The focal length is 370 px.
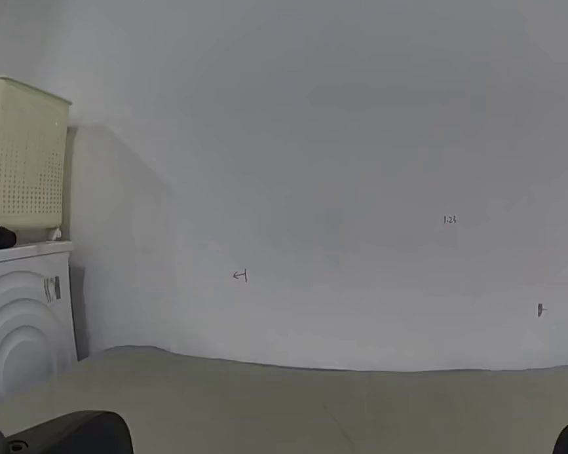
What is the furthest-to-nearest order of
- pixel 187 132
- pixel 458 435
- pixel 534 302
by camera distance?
pixel 187 132, pixel 534 302, pixel 458 435

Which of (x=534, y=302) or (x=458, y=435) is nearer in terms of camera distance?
(x=458, y=435)

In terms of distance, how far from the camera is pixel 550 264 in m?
0.977

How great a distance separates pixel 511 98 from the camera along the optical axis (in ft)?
3.281

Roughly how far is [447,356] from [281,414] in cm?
58.4

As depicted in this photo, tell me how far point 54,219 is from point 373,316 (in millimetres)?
1136

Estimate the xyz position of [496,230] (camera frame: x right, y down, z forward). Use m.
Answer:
(0.650, 0.005, 1.014)

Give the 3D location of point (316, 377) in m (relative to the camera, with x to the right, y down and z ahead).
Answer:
(0.083, 0.431, 1.004)

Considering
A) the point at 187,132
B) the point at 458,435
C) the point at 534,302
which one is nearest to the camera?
the point at 458,435

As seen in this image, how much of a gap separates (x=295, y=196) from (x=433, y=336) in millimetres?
609

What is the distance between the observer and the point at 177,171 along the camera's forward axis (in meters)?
1.212

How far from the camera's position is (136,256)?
1243 mm

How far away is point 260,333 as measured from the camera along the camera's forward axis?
3.790 feet

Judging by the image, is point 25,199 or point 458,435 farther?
point 25,199

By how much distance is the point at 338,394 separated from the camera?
88.2 cm

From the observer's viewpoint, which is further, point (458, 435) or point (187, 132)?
point (187, 132)

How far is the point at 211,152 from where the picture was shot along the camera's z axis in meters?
1.188

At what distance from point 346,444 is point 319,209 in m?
0.678

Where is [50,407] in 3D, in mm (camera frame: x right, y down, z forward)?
(-562, 401, 699)

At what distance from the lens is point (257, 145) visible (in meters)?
1.157

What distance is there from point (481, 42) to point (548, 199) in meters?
0.567

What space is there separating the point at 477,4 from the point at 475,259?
0.882 m

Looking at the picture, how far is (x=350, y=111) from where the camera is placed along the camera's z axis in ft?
3.610
